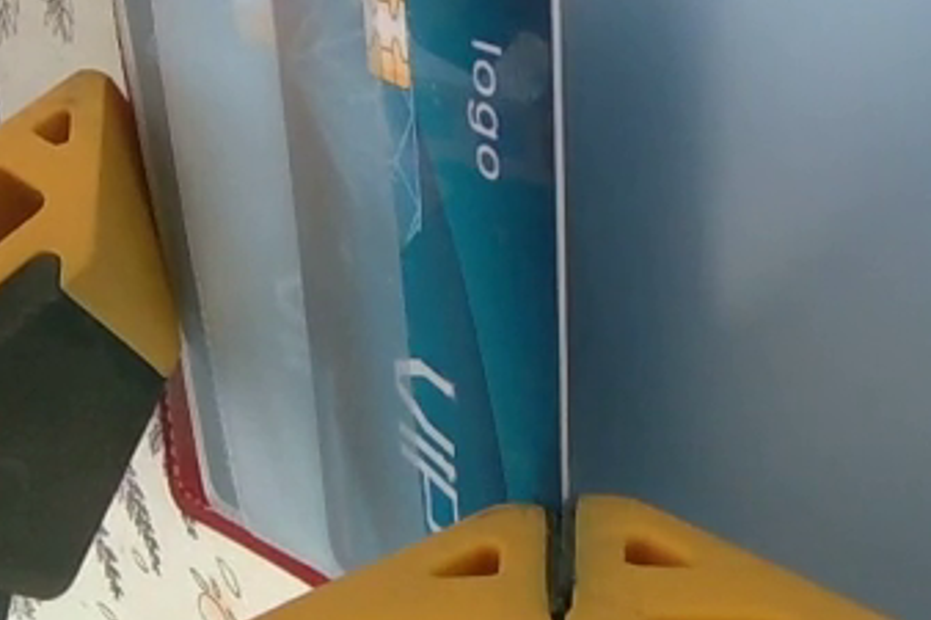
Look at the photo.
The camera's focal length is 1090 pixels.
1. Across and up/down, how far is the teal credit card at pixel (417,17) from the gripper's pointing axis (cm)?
Go 1.3 centimetres left and 4.0 centimetres up.
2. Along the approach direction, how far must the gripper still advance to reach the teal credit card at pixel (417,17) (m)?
Approx. 0.027 metres.
